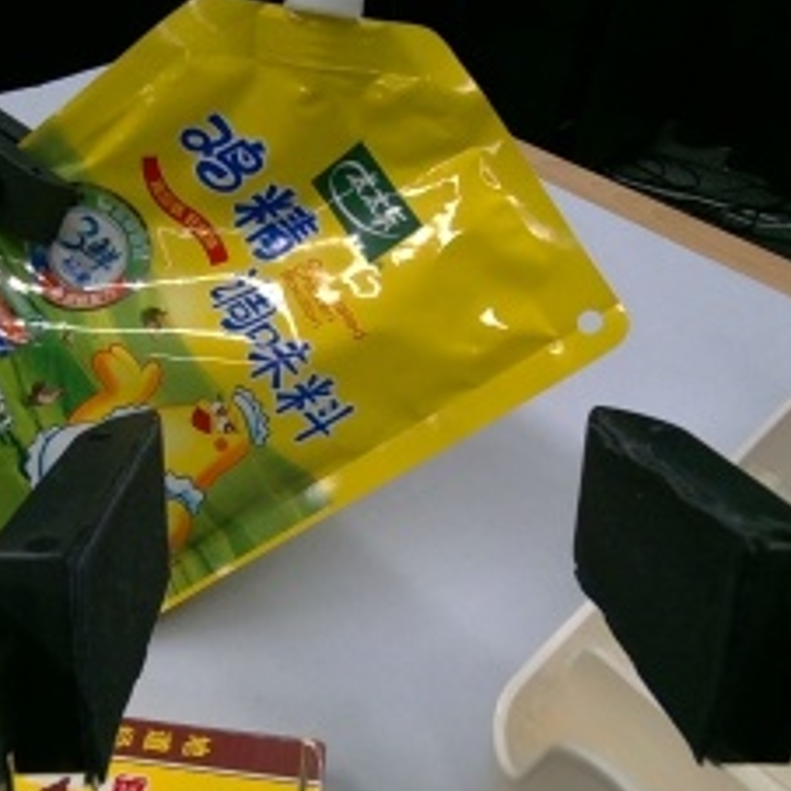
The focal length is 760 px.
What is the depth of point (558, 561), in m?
0.287
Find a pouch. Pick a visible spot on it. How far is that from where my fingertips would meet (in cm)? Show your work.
Where the fingertips would meet: at (370, 454), depth: about 11.2 cm
Pouch: at (271, 288), depth: about 23.0 cm
Ahead = object depth - fingertip depth = 23.0 - 11.2 = 11.8 cm
Right of the fingertips: about -2.1 cm
Down from the fingertips: about -4.3 cm
Total distance = sqrt(ahead^2 + right^2 + down^2) = sqrt(11.8^2 + (-2.1)^2 + (-4.3)^2) = 12.7 cm
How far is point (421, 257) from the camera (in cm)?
22.3
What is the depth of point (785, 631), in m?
0.069
